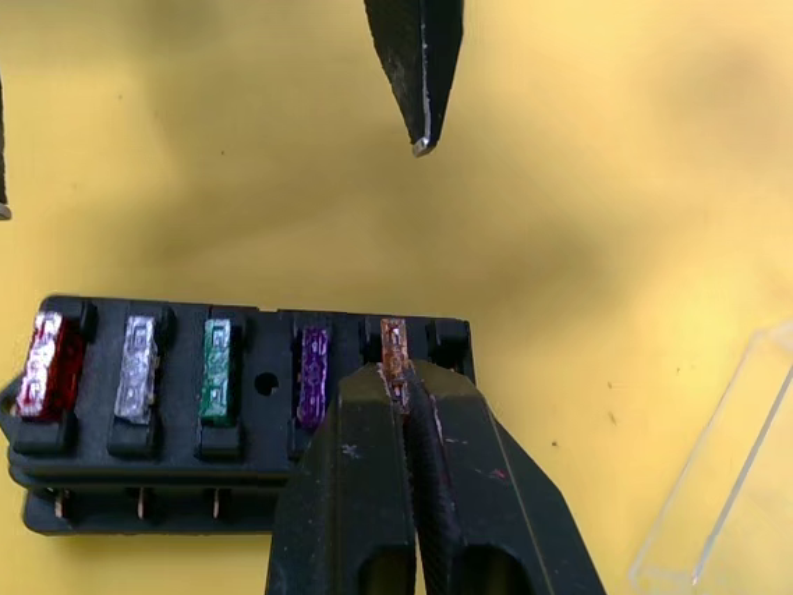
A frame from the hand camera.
### Once the photo is flipped left to right, which side of the frame holds the green fuse at x=215, y=407, left or right?
Right

### If a cover slid in from the right edge of the image, would the green fuse at x=215, y=407 be hidden after or before the red fuse at x=48, y=390?
Before

### Project the centers of the red fuse at x=48, y=390 and the purple fuse at x=314, y=342 onto the image's horizontal axis. Which end of the resulting interval, left or right, comes from the red fuse at x=48, y=390?
Left

